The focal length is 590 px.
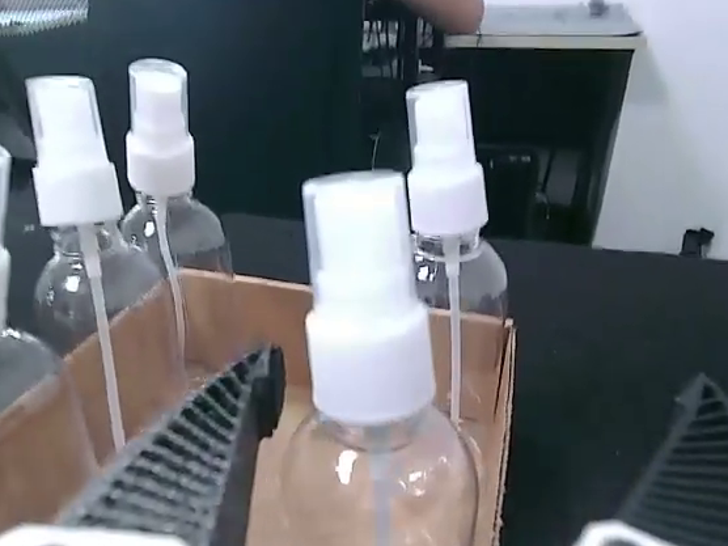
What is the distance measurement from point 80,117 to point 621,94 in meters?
1.634

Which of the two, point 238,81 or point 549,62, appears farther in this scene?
point 549,62

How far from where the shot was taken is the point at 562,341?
317 millimetres

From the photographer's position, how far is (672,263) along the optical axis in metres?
0.379

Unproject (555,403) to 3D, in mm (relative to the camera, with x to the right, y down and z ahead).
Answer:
(88, 60, 280)

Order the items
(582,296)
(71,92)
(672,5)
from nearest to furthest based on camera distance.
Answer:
(71,92) → (582,296) → (672,5)

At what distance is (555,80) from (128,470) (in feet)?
5.458

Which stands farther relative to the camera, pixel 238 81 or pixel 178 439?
pixel 238 81

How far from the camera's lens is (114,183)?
195 millimetres

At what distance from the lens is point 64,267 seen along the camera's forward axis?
191mm

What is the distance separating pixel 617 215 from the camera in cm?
171.0

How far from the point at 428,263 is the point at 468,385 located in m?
0.050

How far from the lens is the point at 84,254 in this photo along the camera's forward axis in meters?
0.191

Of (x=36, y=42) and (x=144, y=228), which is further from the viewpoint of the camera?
(x=36, y=42)

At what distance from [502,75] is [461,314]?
1.505 meters

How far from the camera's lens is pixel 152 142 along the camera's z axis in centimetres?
21.2

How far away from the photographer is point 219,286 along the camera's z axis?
258 mm

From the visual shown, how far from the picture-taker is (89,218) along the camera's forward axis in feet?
0.616

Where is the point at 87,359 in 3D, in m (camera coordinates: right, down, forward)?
(-0.094, 0.029, 0.200)

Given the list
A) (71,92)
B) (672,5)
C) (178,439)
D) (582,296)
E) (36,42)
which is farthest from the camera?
(672,5)

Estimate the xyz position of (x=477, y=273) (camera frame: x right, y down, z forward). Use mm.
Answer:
(37, 0, 196)

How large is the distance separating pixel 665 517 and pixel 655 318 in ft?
0.908

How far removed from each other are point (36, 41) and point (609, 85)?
138.3 centimetres
